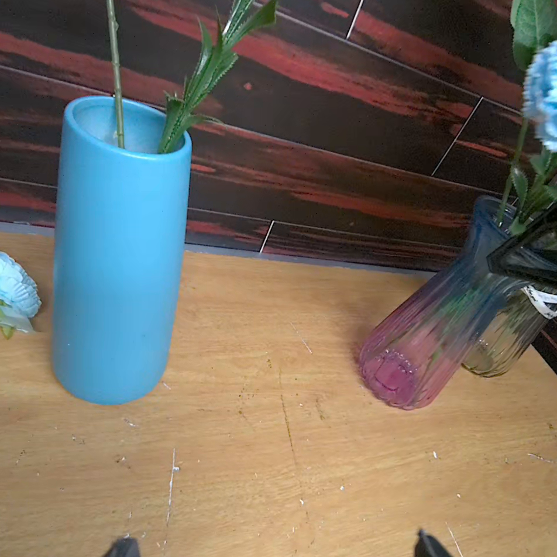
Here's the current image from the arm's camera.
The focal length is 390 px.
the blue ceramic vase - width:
8.3cm
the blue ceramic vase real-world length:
21.9cm
